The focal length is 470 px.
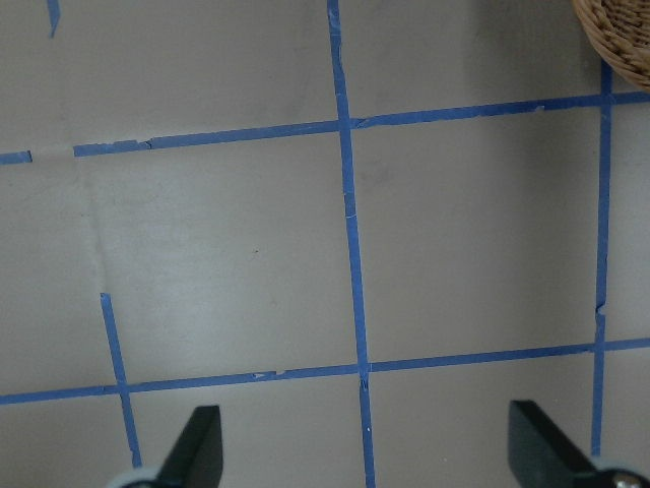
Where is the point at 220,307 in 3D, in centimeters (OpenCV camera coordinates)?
(-10.9, 6.6, 46.3)

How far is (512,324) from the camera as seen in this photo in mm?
468

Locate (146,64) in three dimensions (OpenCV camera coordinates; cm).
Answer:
(-16.4, -15.6, 41.6)

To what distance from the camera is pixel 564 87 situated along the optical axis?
42.2 cm

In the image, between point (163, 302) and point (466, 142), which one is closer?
point (466, 142)

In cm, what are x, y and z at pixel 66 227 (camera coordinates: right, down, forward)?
(-25.2, -1.3, 44.6)

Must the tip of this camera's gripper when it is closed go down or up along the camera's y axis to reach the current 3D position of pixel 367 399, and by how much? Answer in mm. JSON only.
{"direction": "down", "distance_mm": 103}

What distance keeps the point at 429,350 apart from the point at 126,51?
399 millimetres

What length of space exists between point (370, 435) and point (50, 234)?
377 mm

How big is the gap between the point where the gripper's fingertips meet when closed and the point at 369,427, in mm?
359

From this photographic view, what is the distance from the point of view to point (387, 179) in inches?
17.25

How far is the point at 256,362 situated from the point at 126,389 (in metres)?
0.137

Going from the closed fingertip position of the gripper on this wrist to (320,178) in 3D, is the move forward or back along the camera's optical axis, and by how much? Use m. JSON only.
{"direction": "forward", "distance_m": 0.278}

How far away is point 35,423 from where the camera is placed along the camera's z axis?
0.488 m

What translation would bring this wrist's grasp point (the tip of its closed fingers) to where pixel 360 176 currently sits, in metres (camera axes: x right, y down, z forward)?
(0.016, -0.120, 0.278)

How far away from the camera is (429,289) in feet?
1.510

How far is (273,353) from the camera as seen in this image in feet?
1.552

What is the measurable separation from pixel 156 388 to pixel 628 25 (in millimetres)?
555

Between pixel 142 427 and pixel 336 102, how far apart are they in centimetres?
38.4

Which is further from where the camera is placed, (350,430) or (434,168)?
(350,430)

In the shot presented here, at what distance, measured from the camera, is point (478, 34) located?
41.2 cm

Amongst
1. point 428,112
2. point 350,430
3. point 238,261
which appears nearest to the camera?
point 428,112

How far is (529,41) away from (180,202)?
1.142 feet

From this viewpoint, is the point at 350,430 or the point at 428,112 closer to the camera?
the point at 428,112

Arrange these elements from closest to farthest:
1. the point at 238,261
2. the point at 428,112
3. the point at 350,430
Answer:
1. the point at 428,112
2. the point at 238,261
3. the point at 350,430

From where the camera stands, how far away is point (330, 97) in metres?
0.423

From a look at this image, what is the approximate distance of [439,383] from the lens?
0.481 metres
